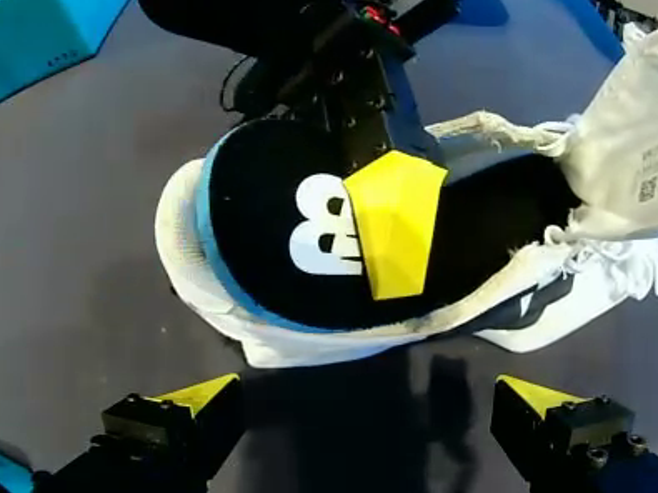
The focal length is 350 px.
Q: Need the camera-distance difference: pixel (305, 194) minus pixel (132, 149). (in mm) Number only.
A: -151
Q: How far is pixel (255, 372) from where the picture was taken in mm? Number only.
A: 189
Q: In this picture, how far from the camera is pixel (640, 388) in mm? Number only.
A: 166
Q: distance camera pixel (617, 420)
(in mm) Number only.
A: 53
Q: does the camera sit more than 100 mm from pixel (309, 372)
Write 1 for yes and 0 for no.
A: 1
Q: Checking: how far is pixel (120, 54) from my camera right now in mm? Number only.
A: 285
